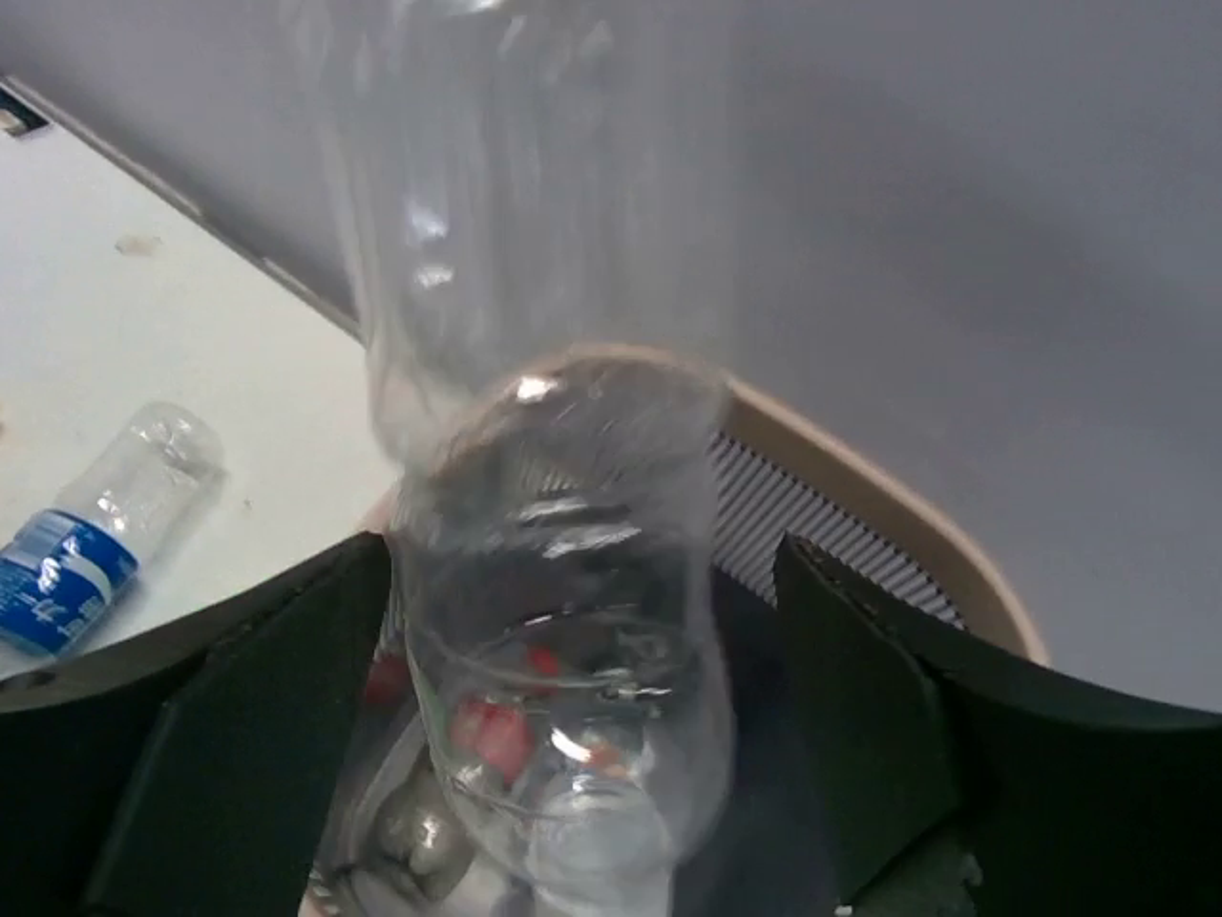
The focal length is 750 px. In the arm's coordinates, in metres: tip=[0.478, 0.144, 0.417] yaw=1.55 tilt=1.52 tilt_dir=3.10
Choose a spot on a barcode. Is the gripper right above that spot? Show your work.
Barcode: pixel (41, 535)
Spot straight below the gripper: (413, 856)
Offset right in the picture ≈ -0.239 m
Offset up in the picture ≈ 0.143 m
Picture right, in the arm's axes = (cos(yaw), sin(yaw)) = (cos(1.55), sin(1.55)) = (0.021, 1.000)
Picture up, in the arm's axes = (-sin(yaw), cos(yaw)) = (-1.000, 0.021)
Move = offset right × picture right + offset up × picture up = -0.239 × (0.021, 1.000) + 0.143 × (-1.000, 0.021) = (-0.148, -0.236) m
New position = tip + move = (0.478, 0.144) + (-0.148, -0.236) = (0.330, -0.092) m
Distance to move = √((-0.148)² + (-0.236)²) = 0.279 m
Lined up (within 0.02 m)? 0.279 ≥ 0.02, so no
